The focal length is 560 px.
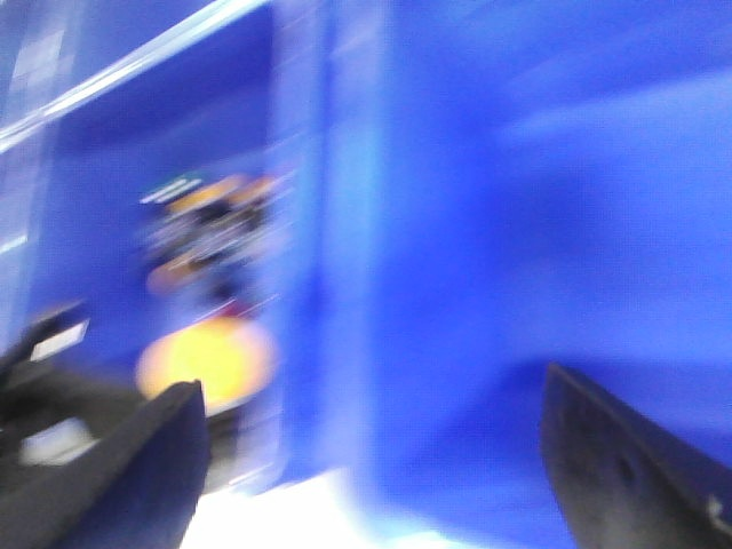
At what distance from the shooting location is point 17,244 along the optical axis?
0.571m

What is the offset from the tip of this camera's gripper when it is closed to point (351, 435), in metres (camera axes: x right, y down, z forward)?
(-0.008, 0.041, 0.119)

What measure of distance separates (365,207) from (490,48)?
154 millimetres

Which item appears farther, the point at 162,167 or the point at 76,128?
the point at 162,167

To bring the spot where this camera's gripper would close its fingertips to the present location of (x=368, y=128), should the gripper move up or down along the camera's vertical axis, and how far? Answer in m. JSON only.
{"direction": "up", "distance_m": 0.098}

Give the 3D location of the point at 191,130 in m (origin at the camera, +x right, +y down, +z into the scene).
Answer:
(-0.184, -0.136, 0.580)

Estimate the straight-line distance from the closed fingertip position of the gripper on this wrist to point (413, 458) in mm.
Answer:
156

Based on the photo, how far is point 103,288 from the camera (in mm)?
620

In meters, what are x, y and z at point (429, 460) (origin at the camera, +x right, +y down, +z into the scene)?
(0.028, 0.094, 0.268)

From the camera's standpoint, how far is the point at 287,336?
0.282 metres

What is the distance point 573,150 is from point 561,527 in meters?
0.240

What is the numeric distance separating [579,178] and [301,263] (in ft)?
0.641

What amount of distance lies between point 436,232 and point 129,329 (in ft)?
1.505

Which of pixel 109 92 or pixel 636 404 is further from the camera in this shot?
pixel 109 92

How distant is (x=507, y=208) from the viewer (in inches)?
14.62

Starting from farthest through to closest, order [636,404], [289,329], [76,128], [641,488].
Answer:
[76,128]
[636,404]
[289,329]
[641,488]

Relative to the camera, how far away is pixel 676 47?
13.23 inches

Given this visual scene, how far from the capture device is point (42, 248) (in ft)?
1.916

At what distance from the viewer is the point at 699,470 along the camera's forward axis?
0.076 metres

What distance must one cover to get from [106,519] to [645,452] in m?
0.075

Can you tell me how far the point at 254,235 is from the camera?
54.4 cm

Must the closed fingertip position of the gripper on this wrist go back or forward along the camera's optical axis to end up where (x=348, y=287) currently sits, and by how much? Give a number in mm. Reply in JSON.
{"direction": "forward", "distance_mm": 137}

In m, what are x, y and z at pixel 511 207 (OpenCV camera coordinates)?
(0.094, -0.037, 0.374)

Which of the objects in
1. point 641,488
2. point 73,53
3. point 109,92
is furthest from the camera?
point 73,53

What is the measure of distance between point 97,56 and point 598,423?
695 millimetres

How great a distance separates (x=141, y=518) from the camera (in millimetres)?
87

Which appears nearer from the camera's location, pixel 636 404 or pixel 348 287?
pixel 348 287
